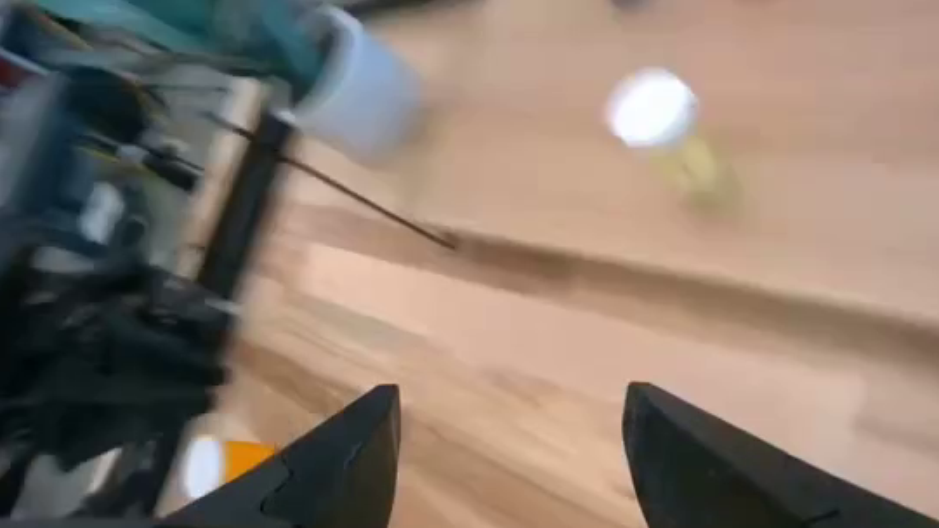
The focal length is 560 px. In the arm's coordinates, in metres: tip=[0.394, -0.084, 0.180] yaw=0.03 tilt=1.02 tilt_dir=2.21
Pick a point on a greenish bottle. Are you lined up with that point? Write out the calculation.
Greenish bottle: pixel (662, 125)
Going straight down, the gripper lands at: (780, 485)
Offset right in the picture ≈ 0.014 m (measured parallel to the ground, though from here the point appears left of the landing spot)
Offset up in the picture ≈ 0.108 m
Picture right, in the arm's axes = (cos(yaw), sin(yaw)) = (cos(0.03), sin(0.03)) = (1.000, 0.030)
Picture up, in the arm's axes = (-sin(yaw), cos(yaw)) = (-0.030, 1.000)
Move = offset right × picture right + offset up × picture up = 0.014 × (1.000, 0.030) + 0.108 × (-0.030, 1.000) = (0.011, 0.108) m
Target = tip + move = (0.394, -0.084) + (0.011, 0.108) = (0.405, 0.024) m
Length of the move = √(0.011² + 0.108²) = 0.109 m
Lined up (within 0.02 m)? 0.109 ≥ 0.02, so no
